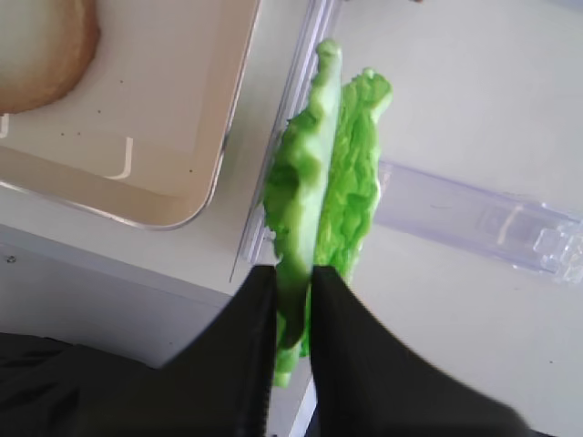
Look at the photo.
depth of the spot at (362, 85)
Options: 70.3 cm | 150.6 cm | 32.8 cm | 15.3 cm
15.3 cm
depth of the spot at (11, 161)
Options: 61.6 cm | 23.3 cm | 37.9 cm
23.3 cm
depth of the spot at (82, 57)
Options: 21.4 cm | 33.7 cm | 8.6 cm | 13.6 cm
21.4 cm
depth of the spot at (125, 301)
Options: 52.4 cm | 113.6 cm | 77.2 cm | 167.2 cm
52.4 cm
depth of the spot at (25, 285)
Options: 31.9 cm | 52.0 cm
52.0 cm
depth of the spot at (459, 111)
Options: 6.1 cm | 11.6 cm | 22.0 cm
22.0 cm
